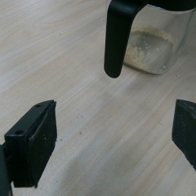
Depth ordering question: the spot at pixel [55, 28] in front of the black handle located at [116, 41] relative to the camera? no
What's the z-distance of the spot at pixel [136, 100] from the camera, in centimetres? Approximately 15.7 centimetres.
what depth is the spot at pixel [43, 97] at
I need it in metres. It's 0.161 metres away.
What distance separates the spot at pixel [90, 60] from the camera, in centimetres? 18.9 centimetres.
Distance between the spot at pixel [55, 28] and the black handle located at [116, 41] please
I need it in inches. Looks like 5.1 inches.
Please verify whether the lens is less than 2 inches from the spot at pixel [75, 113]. no
